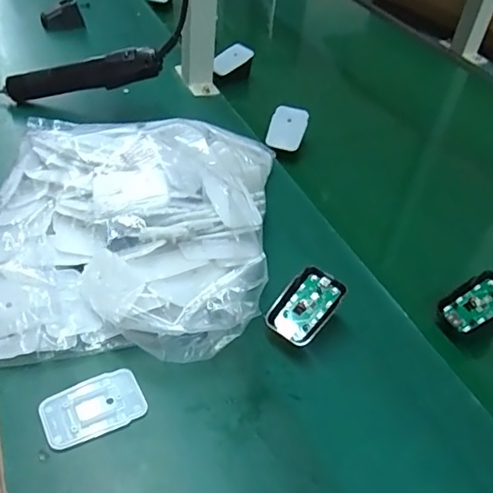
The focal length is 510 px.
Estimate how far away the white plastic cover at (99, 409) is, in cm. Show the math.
Endpoints: (42, 429), (140, 388)
Actual span ~ 7.7 cm
Span in pixels = sqrt((140 - 42)**2 + (429 - 388)**2) = 106 px
Distance = focal length * actual span / span in pixels = 510 * 7.7 / 106 = 37.0 cm
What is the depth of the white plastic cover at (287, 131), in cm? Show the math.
Endpoints: (293, 107), (281, 150)
Actual span ~ 5.7 cm
Span in pixels = sqrt((293 - 281)**2 + (150 - 107)**2) = 45 px
Distance = focal length * actual span / span in pixels = 510 * 5.7 / 45 = 64.6 cm
